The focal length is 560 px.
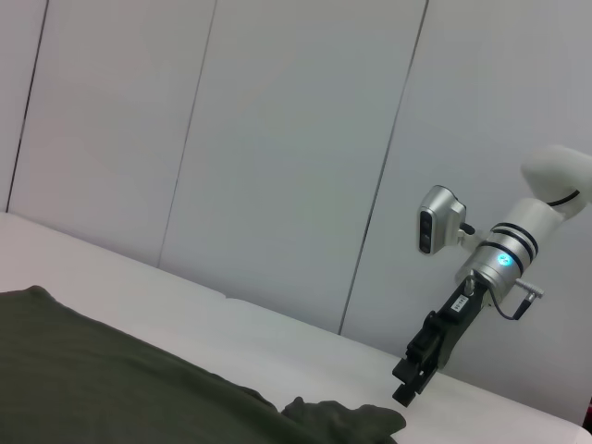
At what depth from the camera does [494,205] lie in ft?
2.843

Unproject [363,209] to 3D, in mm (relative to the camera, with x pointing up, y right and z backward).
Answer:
(27, 123, -936)

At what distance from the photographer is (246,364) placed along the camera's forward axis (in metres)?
0.691

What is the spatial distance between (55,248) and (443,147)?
690mm

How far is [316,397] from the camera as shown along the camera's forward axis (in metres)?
0.646

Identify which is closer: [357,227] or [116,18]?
[357,227]

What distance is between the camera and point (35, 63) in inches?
45.52

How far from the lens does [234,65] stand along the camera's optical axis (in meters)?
1.016

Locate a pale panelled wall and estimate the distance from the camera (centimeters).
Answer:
(278, 139), 98.8 centimeters

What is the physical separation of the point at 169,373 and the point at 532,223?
459mm

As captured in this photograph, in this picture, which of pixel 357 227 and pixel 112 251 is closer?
pixel 357 227

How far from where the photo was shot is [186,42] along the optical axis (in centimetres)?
105.0

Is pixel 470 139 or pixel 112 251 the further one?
pixel 112 251

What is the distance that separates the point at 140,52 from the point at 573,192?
0.795m

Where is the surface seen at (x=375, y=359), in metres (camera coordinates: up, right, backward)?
(-0.200, 0.127, -0.843)

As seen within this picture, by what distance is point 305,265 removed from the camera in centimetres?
97.3

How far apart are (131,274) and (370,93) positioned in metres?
0.506

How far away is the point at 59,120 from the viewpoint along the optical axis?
114.5 cm
